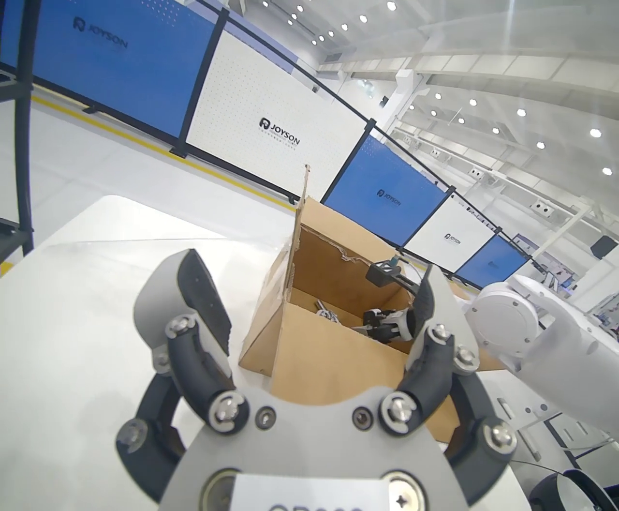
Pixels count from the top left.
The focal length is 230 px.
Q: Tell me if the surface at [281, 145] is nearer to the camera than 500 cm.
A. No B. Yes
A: B
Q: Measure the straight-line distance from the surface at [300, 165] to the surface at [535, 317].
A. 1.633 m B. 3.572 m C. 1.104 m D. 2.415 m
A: D
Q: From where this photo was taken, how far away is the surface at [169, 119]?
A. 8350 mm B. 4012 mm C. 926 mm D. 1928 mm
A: D
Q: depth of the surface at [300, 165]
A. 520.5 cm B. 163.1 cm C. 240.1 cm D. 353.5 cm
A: C
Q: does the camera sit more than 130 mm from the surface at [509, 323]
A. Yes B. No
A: A
